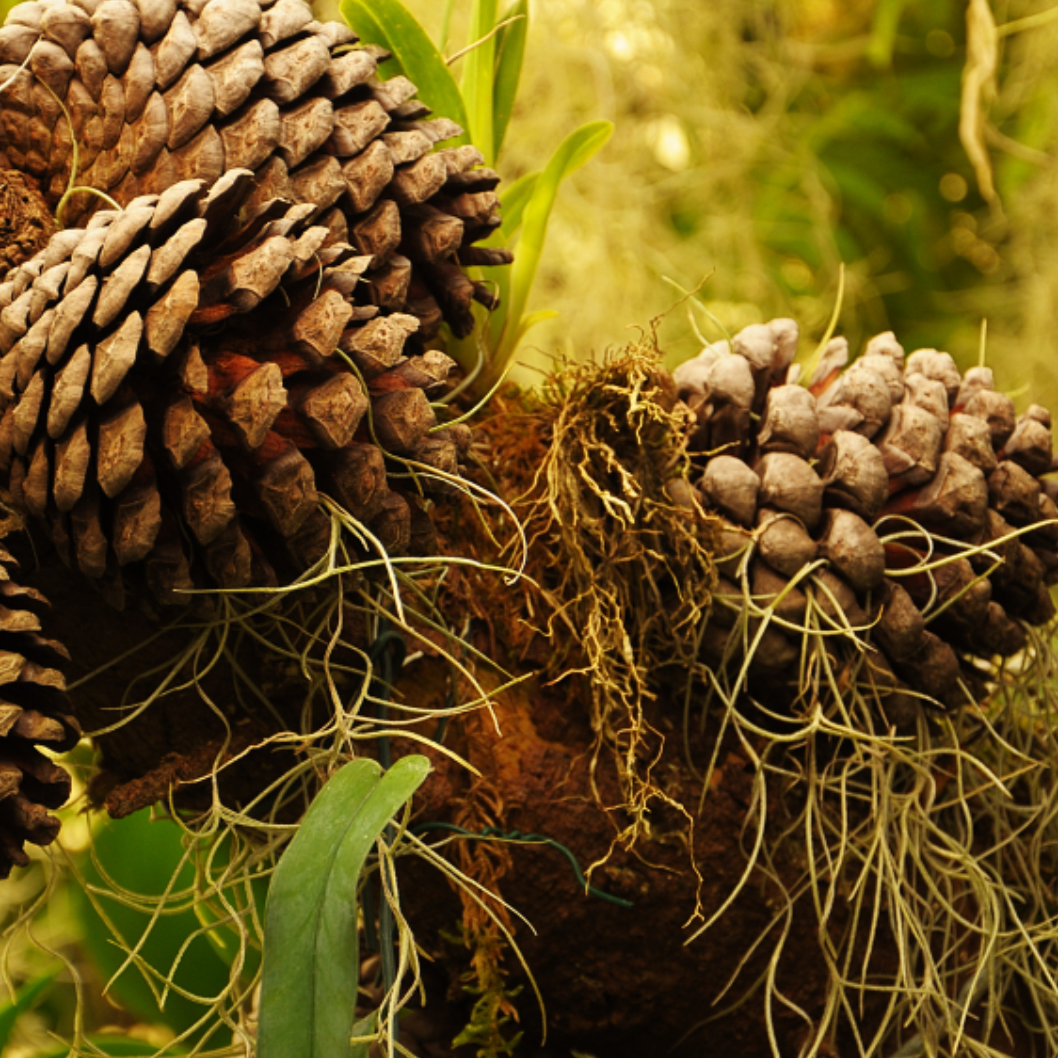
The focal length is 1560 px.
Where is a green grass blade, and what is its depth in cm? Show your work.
Location: (543, 208)
Edges: (505, 320), (592, 121)
Span in the image = sqrt((592 - 505)**2 + (320 - 121)**2) = 217 px
Real span ~ 4.7 cm
Distance from the camera = focal length * real span / span in the image = 1560 * 4.7 / 217 = 33.8 cm
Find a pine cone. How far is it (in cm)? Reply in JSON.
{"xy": [230, 112], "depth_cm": 27.0}
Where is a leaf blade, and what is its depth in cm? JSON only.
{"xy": [509, 66], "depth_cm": 34.2}
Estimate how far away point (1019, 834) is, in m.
0.32
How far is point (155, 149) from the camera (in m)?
0.27
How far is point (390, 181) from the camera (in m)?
0.27
